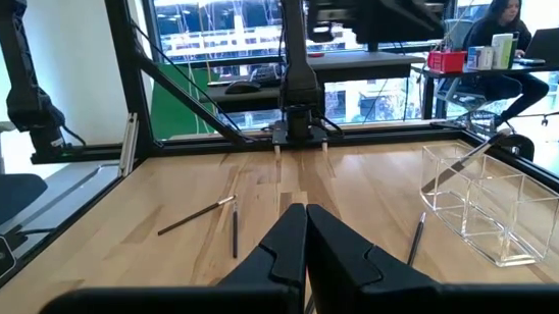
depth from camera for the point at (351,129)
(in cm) 81 centimetres.
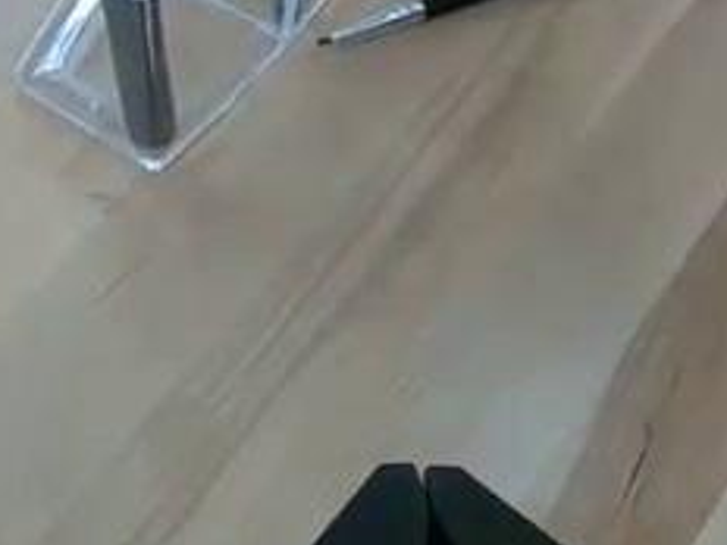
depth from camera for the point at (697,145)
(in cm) 31 centimetres.
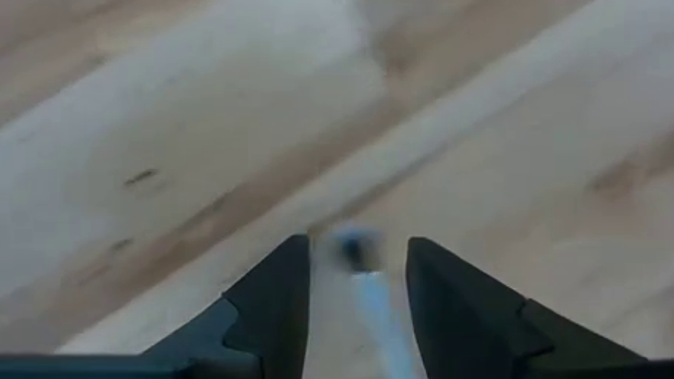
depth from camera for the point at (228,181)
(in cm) 10 centimetres.
